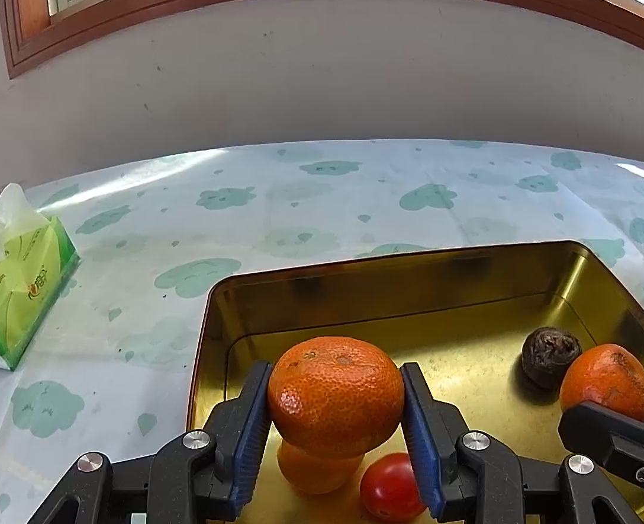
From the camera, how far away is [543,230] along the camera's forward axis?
29.5 cm

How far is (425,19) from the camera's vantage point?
1.486 ft

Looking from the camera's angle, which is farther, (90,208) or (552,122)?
(552,122)

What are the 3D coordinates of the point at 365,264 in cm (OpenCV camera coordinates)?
(2.3, 0.1, 19.4)

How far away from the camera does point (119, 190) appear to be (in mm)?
411

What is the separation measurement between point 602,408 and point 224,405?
120mm

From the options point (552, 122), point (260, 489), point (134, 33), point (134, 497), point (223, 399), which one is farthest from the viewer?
point (552, 122)

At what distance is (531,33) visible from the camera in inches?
17.24

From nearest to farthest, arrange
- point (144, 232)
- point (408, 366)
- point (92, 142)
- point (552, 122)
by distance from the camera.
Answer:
point (408, 366)
point (144, 232)
point (552, 122)
point (92, 142)

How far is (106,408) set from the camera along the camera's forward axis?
176 millimetres

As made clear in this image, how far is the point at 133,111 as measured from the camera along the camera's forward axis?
0.553m

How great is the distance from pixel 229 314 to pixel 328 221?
15.1 centimetres

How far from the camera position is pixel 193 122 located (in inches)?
22.43

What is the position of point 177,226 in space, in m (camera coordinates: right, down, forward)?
(-0.138, -0.034, 0.329)

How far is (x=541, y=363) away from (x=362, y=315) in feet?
0.357

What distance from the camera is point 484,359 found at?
0.193m

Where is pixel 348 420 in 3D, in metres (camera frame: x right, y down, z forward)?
(0.007, 0.042, 0.090)

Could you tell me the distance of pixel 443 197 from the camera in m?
0.345

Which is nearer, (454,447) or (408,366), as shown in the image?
(454,447)

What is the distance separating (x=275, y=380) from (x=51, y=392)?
19.5cm

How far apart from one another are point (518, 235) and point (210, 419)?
11.60 inches

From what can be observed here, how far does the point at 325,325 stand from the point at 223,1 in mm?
515
